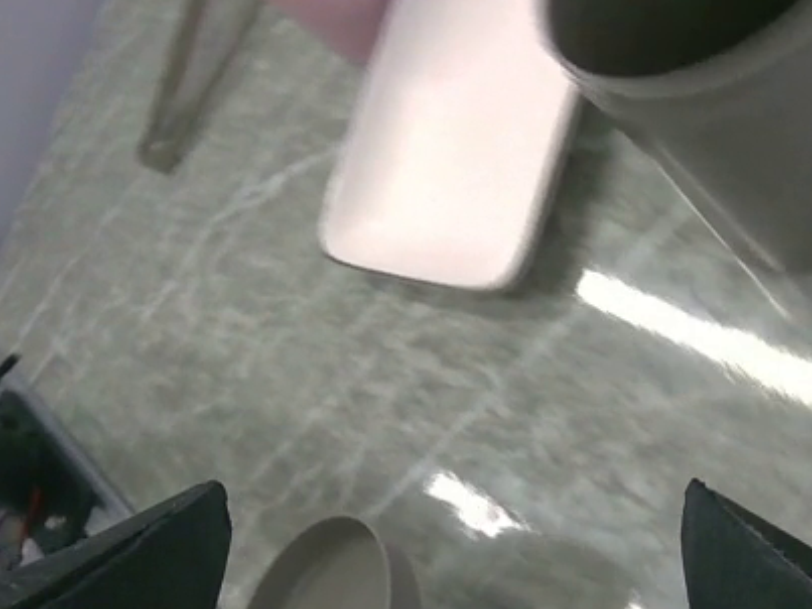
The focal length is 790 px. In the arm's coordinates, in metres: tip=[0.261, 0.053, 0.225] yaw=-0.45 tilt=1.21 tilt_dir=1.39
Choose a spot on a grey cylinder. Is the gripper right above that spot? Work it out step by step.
Grey cylinder: at (766, 57)
Going straight down, the gripper lands at: (776, 560)
Gap right in the image: about 0.050 m
Gap up in the image: about 0.117 m
Image right, in the arm's axes = (cos(yaw), sin(yaw)) = (cos(-0.45), sin(-0.45)) = (0.900, -0.435)
Image up, in the arm's axes = (-sin(yaw), cos(yaw)) = (0.435, 0.900)
Move = gap right * image right + gap up * image up = 0.050 * (0.900, -0.435) + 0.117 * (0.435, 0.900) = (0.096, 0.084) m
New position = tip + move = (0.261, 0.053) + (0.096, 0.084) = (0.357, 0.137) m
Length of the move = sqrt(0.096^2 + 0.084^2) = 0.128 m
Lined up (within 0.02 m)? 0.128 >= 0.02, so no
